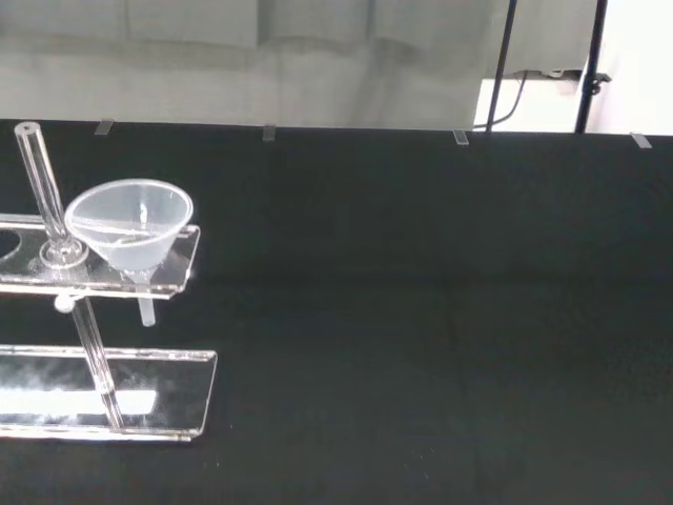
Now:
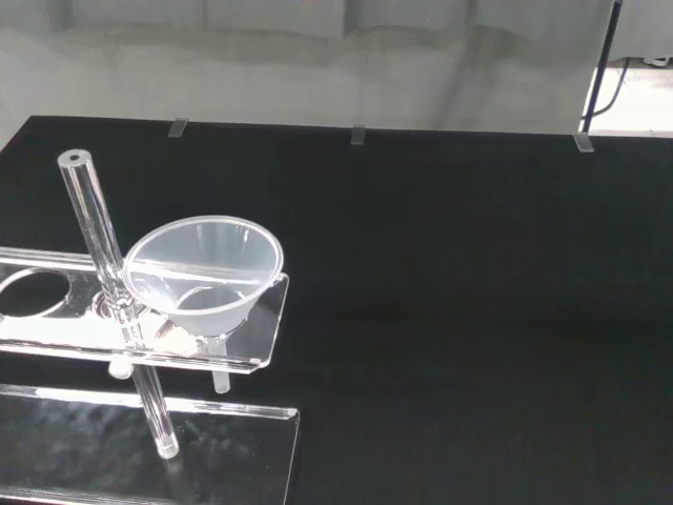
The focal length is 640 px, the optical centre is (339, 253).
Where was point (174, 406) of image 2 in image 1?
[110, 354]
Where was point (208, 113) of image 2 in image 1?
[134, 118]
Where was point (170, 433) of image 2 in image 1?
[106, 372]
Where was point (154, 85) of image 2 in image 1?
[80, 92]
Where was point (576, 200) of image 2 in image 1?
[452, 182]
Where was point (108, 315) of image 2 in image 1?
[53, 259]
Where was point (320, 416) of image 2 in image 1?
[234, 356]
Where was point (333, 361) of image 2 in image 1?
[246, 314]
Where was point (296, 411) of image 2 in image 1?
[214, 353]
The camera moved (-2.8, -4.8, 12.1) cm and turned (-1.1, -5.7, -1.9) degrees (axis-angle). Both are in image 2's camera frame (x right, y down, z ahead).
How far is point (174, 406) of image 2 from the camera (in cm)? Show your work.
Same point in image 1: (110, 354)
Lens distortion: small
With the camera's turn undone = (110, 354) rotated by (1.1, 5.7, 1.9) degrees = (177, 332)
Disparity in y = 332 − 406 = -74 px
Pixels from centre = 332 − 253 = 79 px
Depth = (focal length × move down − pixels from centre × move ahead) ÷ disparity = (640 × (-4.8) − 79 × 12.1) ÷ (-74) = (-3072 − 955.9) ÷ (-74) = -4027.9 ÷ (-74) = 54.4 cm
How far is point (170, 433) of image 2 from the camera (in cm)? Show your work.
Same point in image 1: (106, 372)
Lens distortion: small
With the camera's turn undone = (106, 372) rotated by (1.1, 5.7, 1.9) degrees = (173, 349)
Disparity in y = 349 − 433 = -84 px
Pixels from centre = 349 − 253 = 96 px
Depth = (focal length × move down − pixels from centre × move ahead) ÷ disparity = (640 × (-4.8) − 96 × 12.1) ÷ (-84) = (-3072 − 1161.6) ÷ (-84) = -4233.6 ÷ (-84) = 50.4 cm
